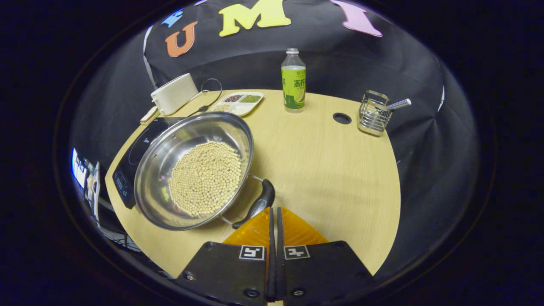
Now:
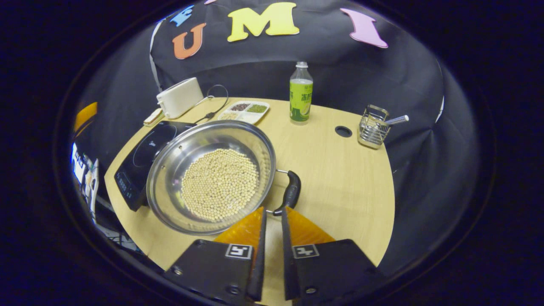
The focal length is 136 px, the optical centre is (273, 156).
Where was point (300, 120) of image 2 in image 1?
[295, 108]
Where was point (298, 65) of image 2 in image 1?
[288, 51]
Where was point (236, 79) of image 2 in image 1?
[229, 72]
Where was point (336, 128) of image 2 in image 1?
[334, 115]
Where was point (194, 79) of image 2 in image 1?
[188, 75]
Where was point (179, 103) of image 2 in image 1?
[174, 99]
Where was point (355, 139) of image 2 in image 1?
[355, 126]
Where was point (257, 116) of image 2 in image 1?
[250, 106]
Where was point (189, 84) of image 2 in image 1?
[182, 80]
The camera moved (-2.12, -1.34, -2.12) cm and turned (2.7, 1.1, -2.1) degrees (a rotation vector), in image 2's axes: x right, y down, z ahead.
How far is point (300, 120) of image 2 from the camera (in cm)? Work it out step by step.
In image 1: (295, 108)
Lens distortion: too large to triangulate
Depth by eye ≈ 39.3 cm
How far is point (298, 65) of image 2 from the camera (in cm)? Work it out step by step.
In image 1: (288, 51)
Lens distortion: too large to triangulate
Depth by eye ≈ 27.1 cm
